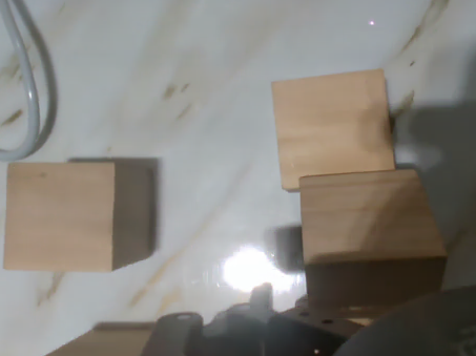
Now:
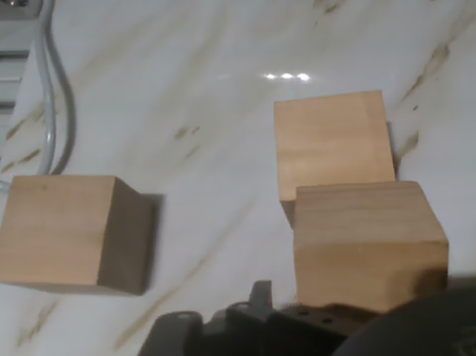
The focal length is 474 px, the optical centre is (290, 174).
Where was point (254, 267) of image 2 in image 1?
[255, 229]
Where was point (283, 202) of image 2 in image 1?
[285, 188]
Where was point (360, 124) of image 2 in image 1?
[361, 107]
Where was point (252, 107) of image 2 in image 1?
[243, 62]
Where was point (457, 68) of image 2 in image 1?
[457, 18]
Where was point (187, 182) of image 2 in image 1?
[182, 145]
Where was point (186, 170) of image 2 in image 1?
[179, 133]
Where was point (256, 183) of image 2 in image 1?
[252, 146]
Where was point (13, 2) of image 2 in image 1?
out of view
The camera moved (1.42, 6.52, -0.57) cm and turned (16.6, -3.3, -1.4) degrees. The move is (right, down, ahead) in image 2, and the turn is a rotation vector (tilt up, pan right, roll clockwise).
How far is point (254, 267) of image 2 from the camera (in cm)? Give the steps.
Same point in image 1: (255, 229)
Lens distortion: small
With the camera's turn undone = (255, 229) rotated by (-16.6, 3.3, 1.4) degrees = (278, 376)
Shift in y = 376 - 267 = 109 px
Pixels from centre = 376 - 174 = 202 px
Depth = (focal length × move down - pixels from centre × move ahead) / shift = (474 × 6.52 - 202 × (-0.57)) / 109 = (3090.48 - (-115.14)) / 109 = 3205.62 / 109 = 29.4 cm
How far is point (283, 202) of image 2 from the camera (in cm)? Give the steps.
Same point in image 1: (285, 188)
Lens distortion: small
With the camera's turn undone = (285, 188) rotated by (-16.6, 3.3, 1.4) degrees = (311, 331)
Shift in y = 331 - 202 = 129 px
Pixels from centre = 331 - 174 = 157 px
Depth = (focal length × move down - pixels from centre × move ahead) / shift = (474 × 6.52 - 157 × (-0.57)) / 129 = (3090.48 - (-89.49)) / 129 = 3179.97 / 129 = 24.7 cm
